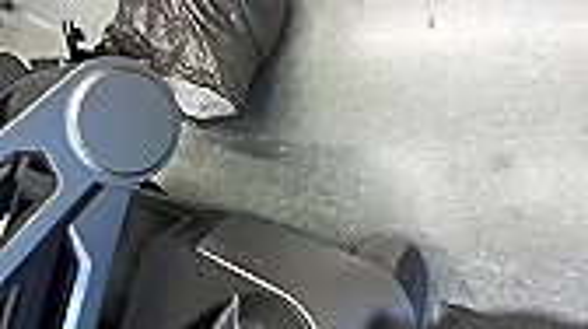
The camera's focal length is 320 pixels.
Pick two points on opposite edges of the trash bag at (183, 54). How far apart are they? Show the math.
Actual size: about 24.6 cm
Edges: (117, 54), (267, 54)
Apparent size = 267 - 117 = 150 px
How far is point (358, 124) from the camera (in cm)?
50.0
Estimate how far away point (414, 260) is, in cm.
35.9
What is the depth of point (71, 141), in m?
0.27
